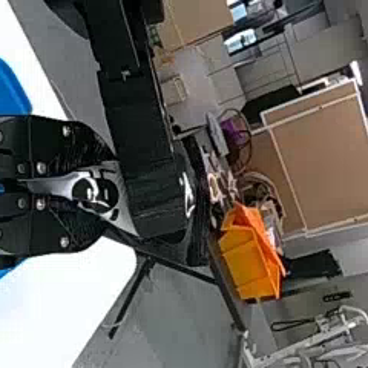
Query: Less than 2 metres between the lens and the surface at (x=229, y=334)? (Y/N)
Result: N
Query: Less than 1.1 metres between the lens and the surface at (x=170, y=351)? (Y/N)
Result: N
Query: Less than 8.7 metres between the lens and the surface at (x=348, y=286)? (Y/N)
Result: Y
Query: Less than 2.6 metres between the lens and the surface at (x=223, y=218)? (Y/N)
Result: Y
